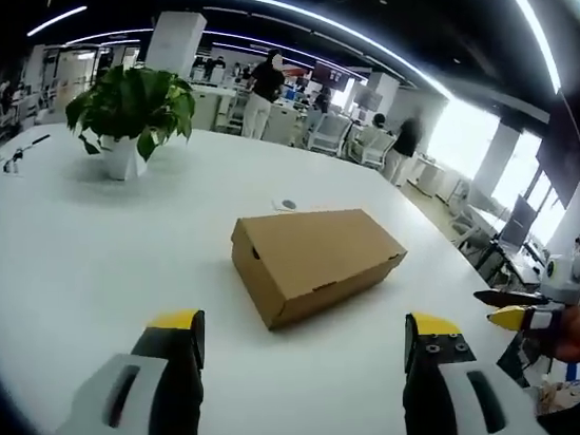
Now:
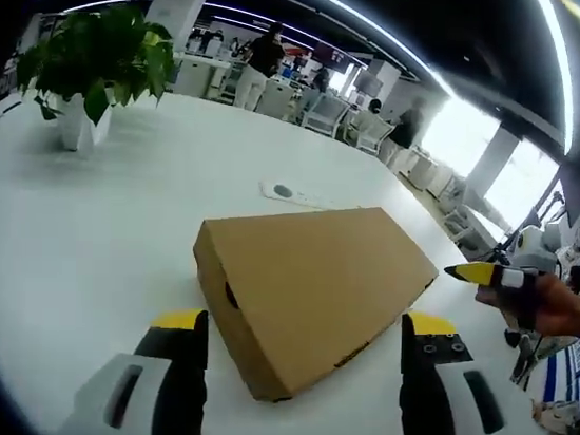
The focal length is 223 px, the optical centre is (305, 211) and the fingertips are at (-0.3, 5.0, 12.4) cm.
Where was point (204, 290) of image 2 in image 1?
[236, 265]
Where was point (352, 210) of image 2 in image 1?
[339, 211]
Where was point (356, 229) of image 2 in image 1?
[339, 222]
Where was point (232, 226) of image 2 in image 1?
[258, 221]
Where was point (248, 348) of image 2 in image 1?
[265, 286]
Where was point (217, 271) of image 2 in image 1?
[247, 244]
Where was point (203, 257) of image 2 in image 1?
[237, 240]
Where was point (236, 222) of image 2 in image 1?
[261, 219]
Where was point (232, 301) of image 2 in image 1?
[256, 256]
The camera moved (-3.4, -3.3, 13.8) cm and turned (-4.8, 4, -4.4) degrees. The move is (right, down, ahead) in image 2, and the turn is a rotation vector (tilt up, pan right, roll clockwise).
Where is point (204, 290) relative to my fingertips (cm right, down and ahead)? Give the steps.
Same point in image 1: (236, 265)
Lens distortion: too large to triangulate
Estimated depth ≈ 21.1 cm
Right of the camera ≈ -10.9 cm
Down from the camera ≈ 8.6 cm
From the fingertips = (right, down, depth) − fingertips = (-10.9, 8.6, 21.1) − (-0.3, 5.0, 12.4) = (-10.6, 3.6, 8.7) cm
Between the fingers? no
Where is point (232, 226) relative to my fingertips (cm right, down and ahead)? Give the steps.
Same point in image 1: (258, 221)
Lens distortion: small
Corrected for the turn = (258, 221) rotated by (4.8, -4, 4.4) degrees = (242, 198)
Parallax in y = 198 − 226 = -28 px
Pixels from centre = 198 − 211 = -13 px
Depth = (focal length × move down − pixels from centre × move ahead) ÷ parallax = (223 × (-3.3) − (-13) × 13.8) ÷ (-28) = (-735.9 − (-179.4)) ÷ (-28) = -556.5 ÷ (-28) = 19.9 cm
Right of the camera ≈ -6.8 cm
Down from the camera ≈ 1.4 cm
From the fingertips = (right, down, depth) − fingertips = (-6.8, 1.4, 19.9) − (-0.3, 5.0, 12.4) = (-6.5, -3.6, 7.5) cm
Between the fingers? no
